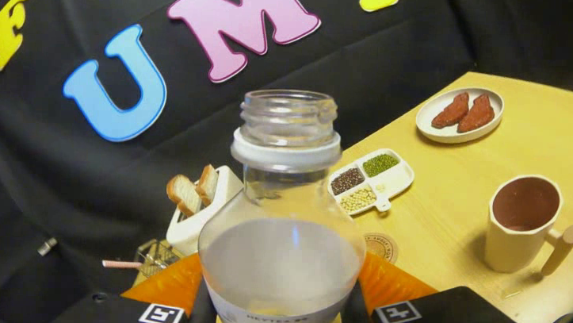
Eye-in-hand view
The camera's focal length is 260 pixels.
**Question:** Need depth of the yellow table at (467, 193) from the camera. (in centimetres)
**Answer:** 33.7

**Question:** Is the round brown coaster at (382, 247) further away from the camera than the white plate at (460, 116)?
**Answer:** Nope

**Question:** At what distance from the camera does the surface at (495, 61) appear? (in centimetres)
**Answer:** 71.7

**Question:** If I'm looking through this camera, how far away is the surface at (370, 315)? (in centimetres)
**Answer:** 7.4

